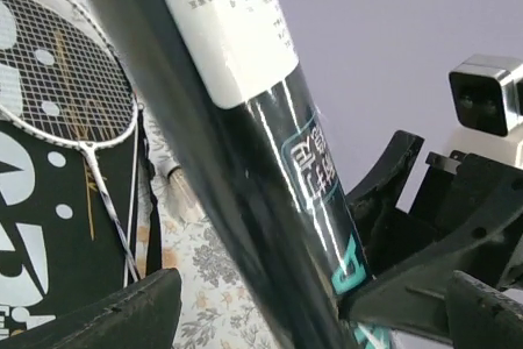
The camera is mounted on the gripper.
Q1. Would you say the tube is left or right of the gripper?
A1. Left

Q2. The tube: how far in front of the fingers, along the direction the hand points (cm)?
A2. About 6.7 centimeters

